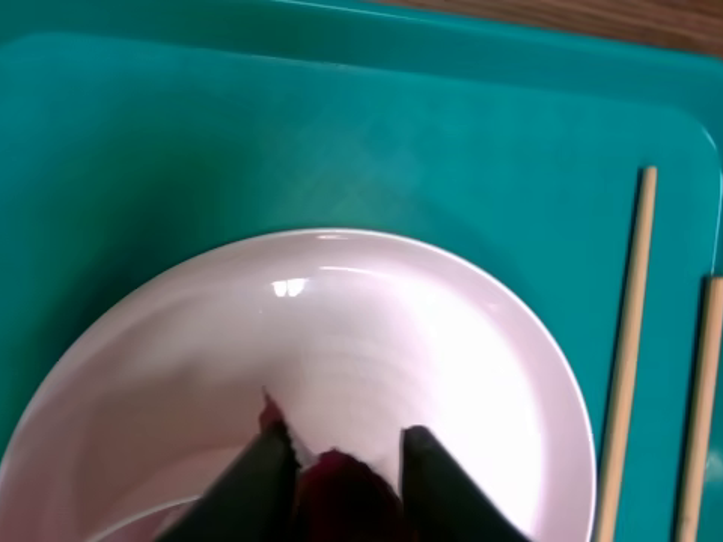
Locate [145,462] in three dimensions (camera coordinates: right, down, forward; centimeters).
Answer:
(-6.5, 5.8, 14.5)

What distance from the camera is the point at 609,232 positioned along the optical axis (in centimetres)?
18.8

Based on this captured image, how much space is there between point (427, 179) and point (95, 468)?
0.450 feet

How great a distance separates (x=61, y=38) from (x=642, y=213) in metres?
0.20

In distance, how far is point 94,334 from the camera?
129 millimetres

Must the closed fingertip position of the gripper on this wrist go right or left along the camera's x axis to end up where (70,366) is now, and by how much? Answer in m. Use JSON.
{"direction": "left", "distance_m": 0.074}

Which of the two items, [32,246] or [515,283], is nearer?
[32,246]

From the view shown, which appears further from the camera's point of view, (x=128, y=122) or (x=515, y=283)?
(x=515, y=283)

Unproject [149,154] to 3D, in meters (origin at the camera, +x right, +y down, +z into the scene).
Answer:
(-0.064, -0.035, 0.146)

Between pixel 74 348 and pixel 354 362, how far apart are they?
8.2 centimetres

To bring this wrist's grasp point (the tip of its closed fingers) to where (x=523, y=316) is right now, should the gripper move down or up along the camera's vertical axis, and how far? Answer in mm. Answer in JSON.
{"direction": "up", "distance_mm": 20}

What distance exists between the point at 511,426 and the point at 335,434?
6.5 centimetres

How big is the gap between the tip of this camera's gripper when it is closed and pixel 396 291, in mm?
66

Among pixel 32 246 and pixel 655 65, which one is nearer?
pixel 32 246

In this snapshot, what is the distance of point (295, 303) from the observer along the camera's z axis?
0.498 ft

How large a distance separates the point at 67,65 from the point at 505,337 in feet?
0.51

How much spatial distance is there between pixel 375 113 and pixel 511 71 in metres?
0.05

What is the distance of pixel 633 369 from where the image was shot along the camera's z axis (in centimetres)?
18.9

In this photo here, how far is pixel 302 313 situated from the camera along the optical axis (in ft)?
0.50

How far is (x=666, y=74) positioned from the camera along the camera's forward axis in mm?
177

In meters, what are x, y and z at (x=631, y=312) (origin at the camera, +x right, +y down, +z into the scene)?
(0.104, 0.016, 0.189)

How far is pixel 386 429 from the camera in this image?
0.531ft

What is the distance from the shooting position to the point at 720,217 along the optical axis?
0.653 ft

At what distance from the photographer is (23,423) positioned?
0.12 meters

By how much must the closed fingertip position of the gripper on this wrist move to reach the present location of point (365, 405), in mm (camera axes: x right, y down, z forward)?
(4, 10, 66)
